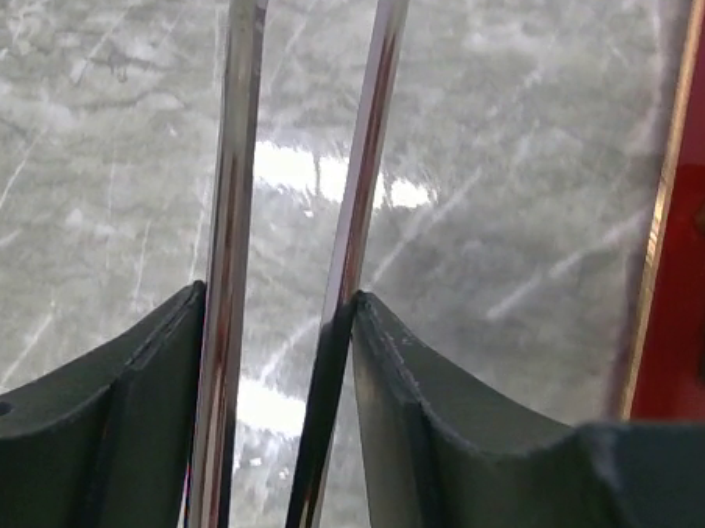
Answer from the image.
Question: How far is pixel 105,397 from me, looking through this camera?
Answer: Roughly 80 millimeters from the viewpoint.

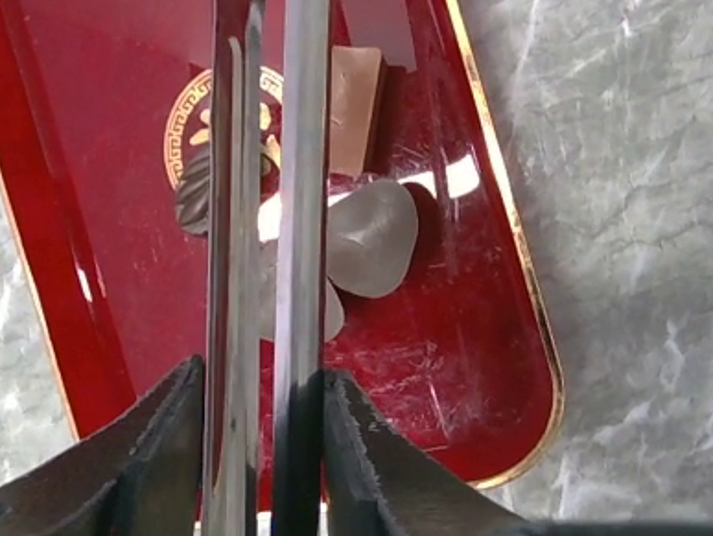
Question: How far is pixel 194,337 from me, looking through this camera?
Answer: Roughly 253 millimeters from the viewpoint.

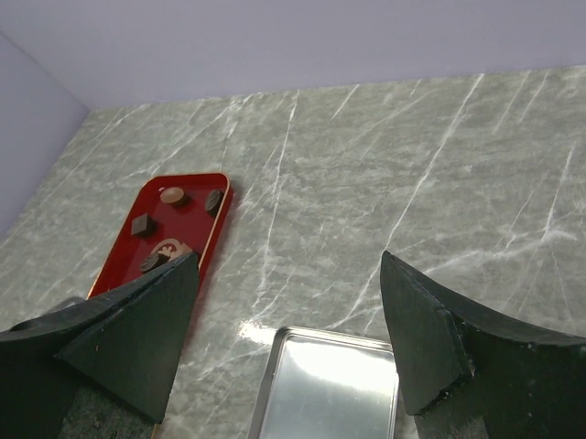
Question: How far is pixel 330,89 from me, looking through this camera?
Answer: Roughly 500 millimeters from the viewpoint.

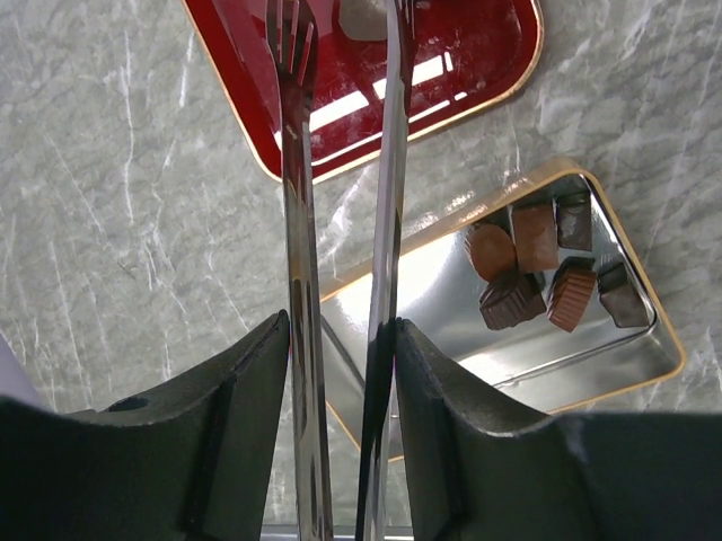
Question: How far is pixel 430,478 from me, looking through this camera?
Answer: Roughly 73 millimeters from the viewpoint.

